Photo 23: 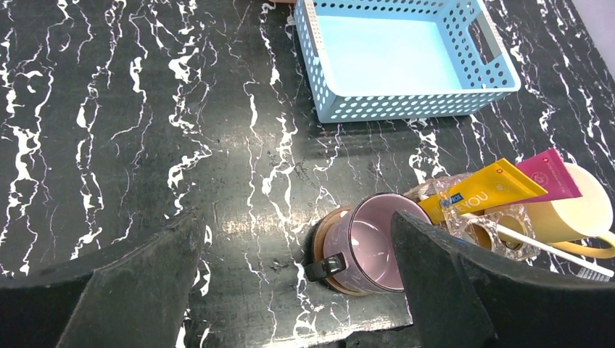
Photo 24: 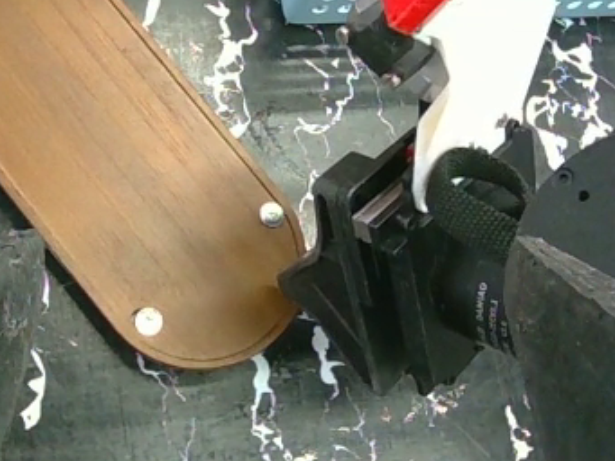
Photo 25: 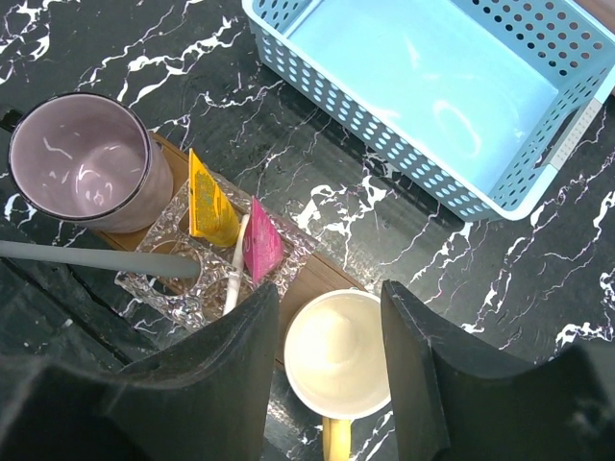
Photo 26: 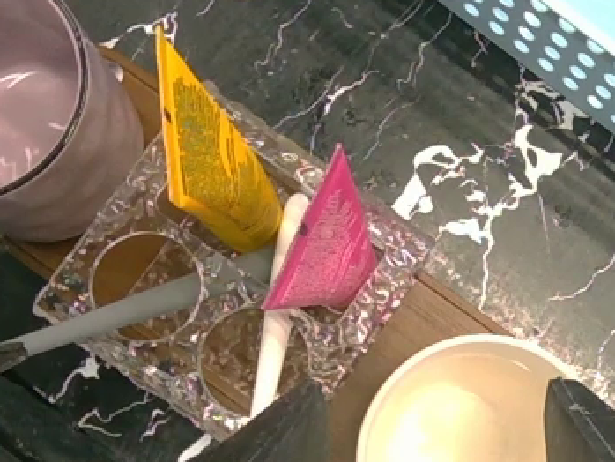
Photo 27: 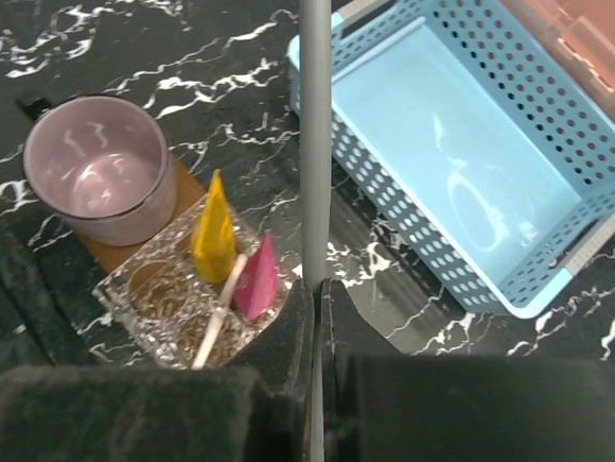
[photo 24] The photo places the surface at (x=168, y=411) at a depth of 36.6 cm.
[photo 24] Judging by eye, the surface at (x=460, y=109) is 22.9 cm from the camera.
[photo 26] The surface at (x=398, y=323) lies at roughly 34.2 cm from the camera.
